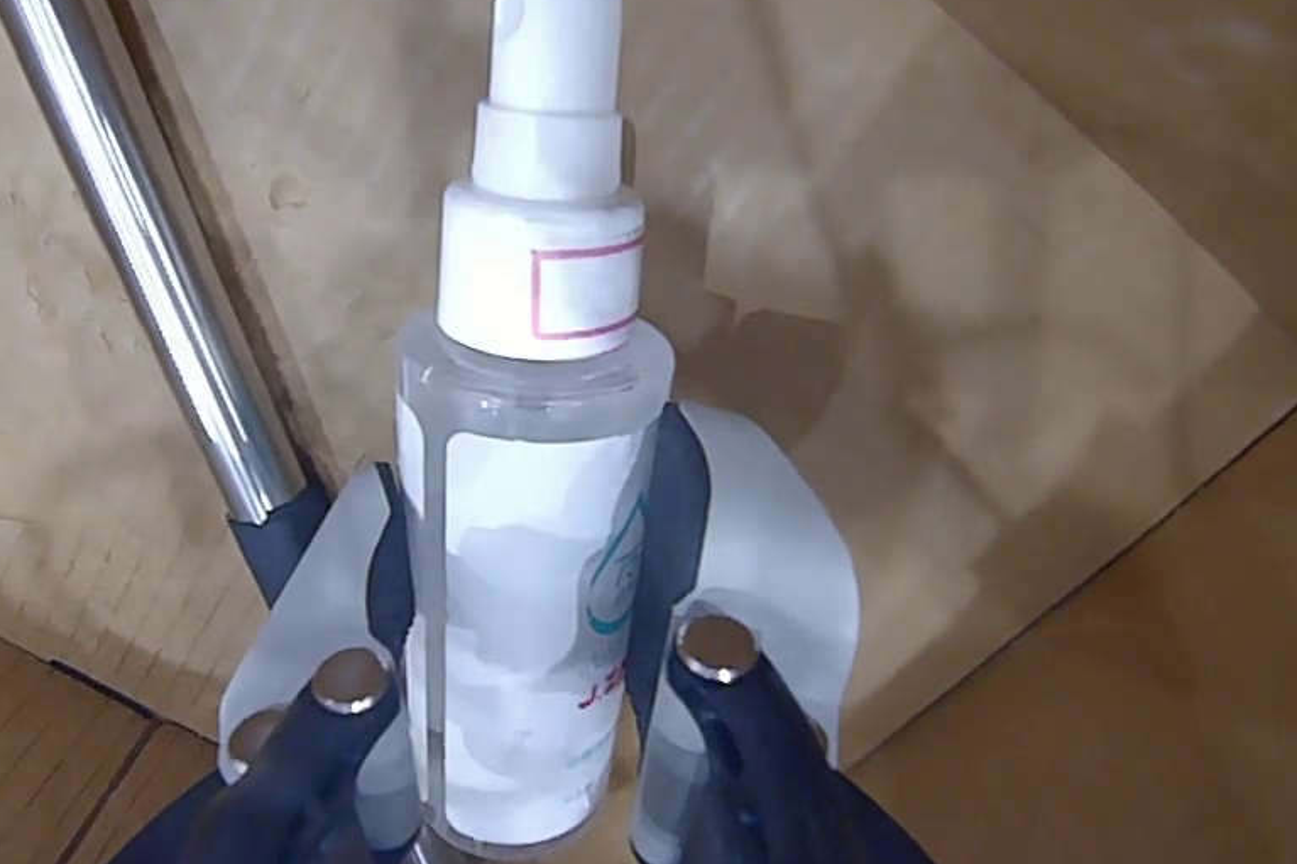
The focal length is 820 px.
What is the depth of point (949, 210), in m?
0.133
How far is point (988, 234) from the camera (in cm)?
13.5
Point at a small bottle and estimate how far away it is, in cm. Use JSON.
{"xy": [533, 394], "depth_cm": 9.7}
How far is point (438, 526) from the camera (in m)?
0.106
